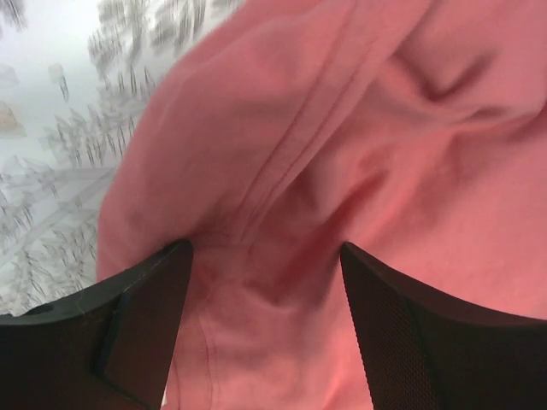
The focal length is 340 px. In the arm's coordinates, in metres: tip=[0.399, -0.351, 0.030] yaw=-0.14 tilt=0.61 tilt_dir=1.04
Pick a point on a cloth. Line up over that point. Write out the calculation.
Cloth: at (380, 125)
Where the gripper would land: (263, 248)
Offset right in the image ≈ 0.046 m
Offset up in the image ≈ 0.053 m
Image right, in the arm's axes = (cos(yaw), sin(yaw)) = (cos(-0.14), sin(-0.14)) = (0.990, -0.140)
Image up, in the arm's axes = (-sin(yaw), cos(yaw)) = (0.140, 0.990)
Move = offset right × image right + offset up × image up = 0.046 × (0.990, -0.140) + 0.053 × (0.140, 0.990) = (0.053, 0.046) m
Target = tip + move = (0.399, -0.351) + (0.053, 0.046) = (0.452, -0.305) m
Distance to move = √(0.053² + 0.046²) = 0.070 m
Lined up to begin with (within 0.02 m)? 0.070 ≥ 0.02, so no
